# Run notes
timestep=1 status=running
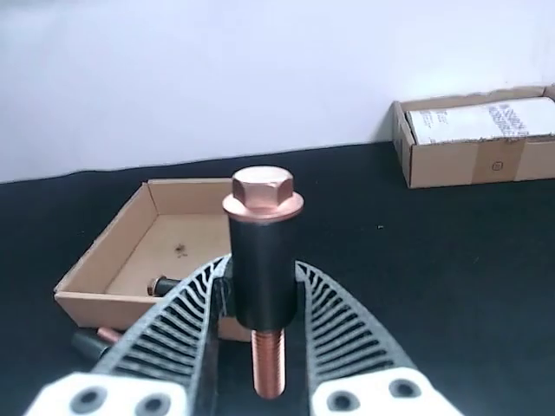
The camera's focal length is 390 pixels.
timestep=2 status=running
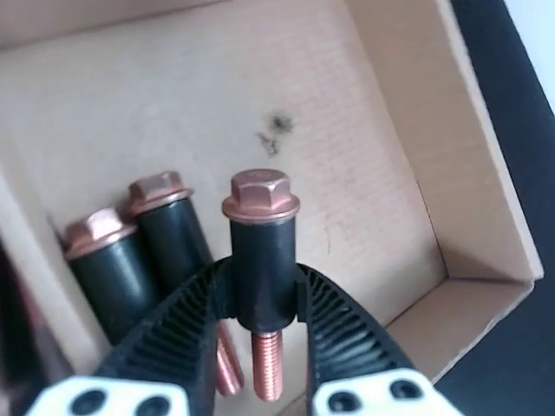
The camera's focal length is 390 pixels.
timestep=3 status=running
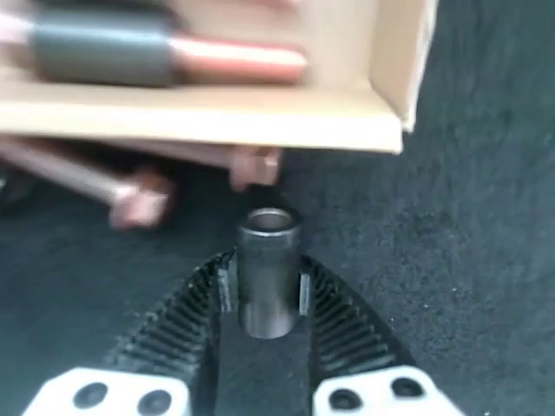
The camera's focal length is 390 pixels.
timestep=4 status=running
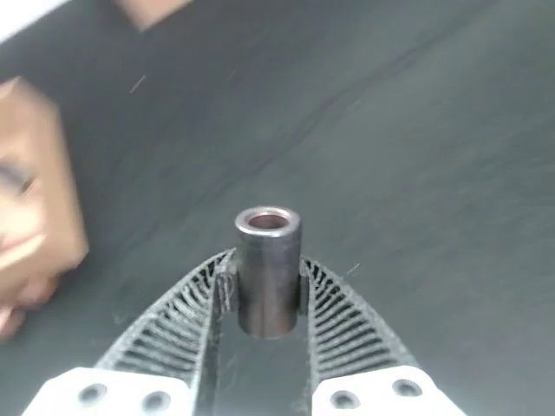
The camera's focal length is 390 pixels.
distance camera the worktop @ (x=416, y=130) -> 0.288 m.
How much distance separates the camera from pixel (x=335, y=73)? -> 0.333 m.
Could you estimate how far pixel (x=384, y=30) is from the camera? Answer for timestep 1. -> 0.434 m.
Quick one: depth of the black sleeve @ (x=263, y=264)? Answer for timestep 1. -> 0.111 m.
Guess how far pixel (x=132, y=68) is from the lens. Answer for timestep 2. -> 0.141 m.
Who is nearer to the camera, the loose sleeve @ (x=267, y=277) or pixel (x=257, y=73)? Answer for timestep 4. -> The loose sleeve @ (x=267, y=277).
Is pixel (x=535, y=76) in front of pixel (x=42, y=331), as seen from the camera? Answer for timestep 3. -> Yes.
